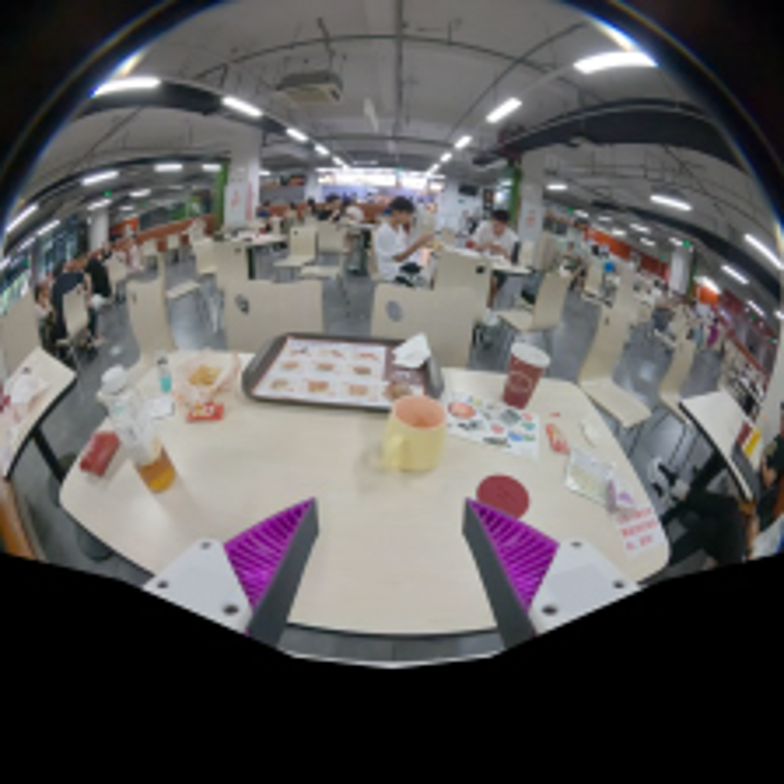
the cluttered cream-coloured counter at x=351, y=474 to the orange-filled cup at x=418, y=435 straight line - 4.8 inches
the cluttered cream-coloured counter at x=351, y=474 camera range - 18.1 inches
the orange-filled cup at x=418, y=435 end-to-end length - 4.6 inches
